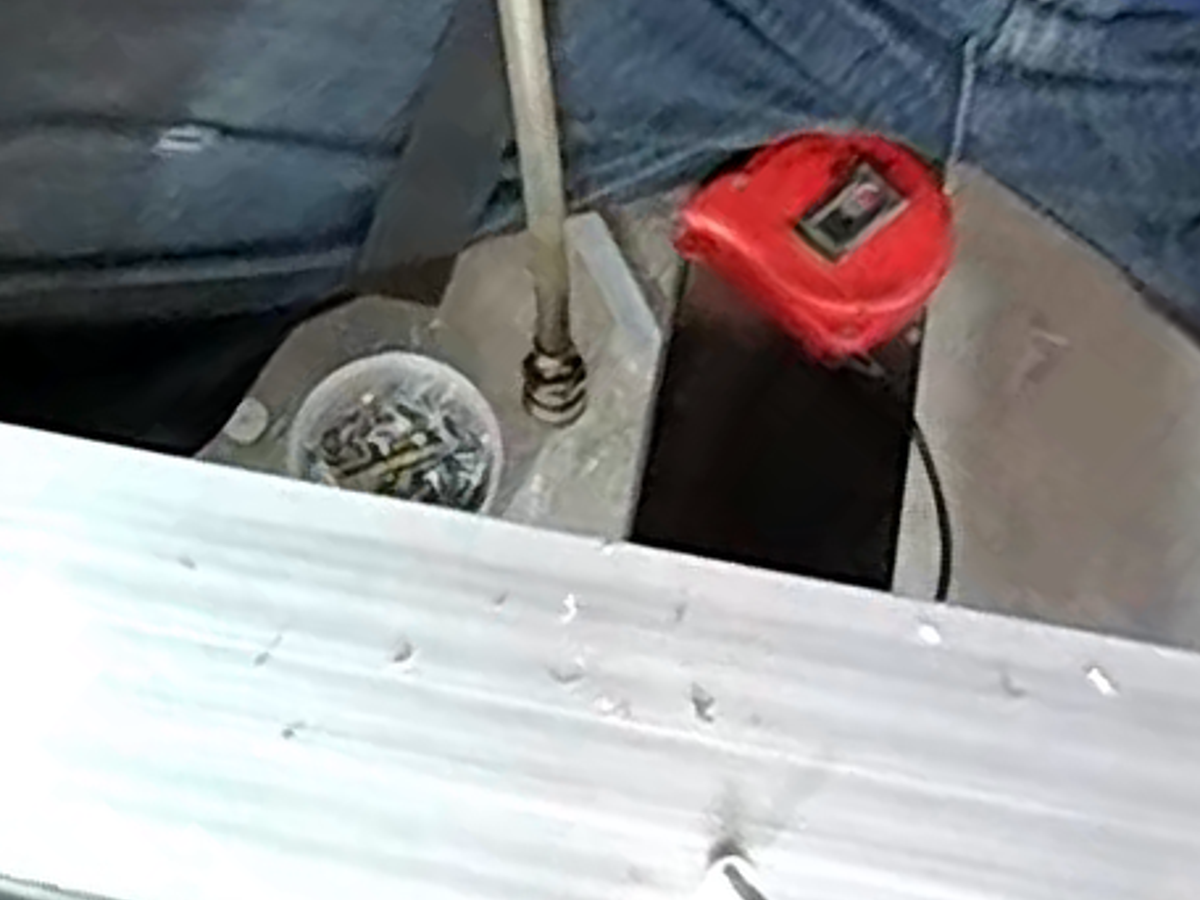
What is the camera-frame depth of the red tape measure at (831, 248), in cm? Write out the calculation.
Edges: (726, 168), (922, 319)
Actual size parallel to the image plane ~ 7.7 cm
Size in the image = sqrt((922 - 726)**2 + (319 - 168)**2) = 247 px
Focal length ~ 1540 px
Depth = focal length * actual size / size in the image = 1540 * 7.7 / 247 = 48.0 cm
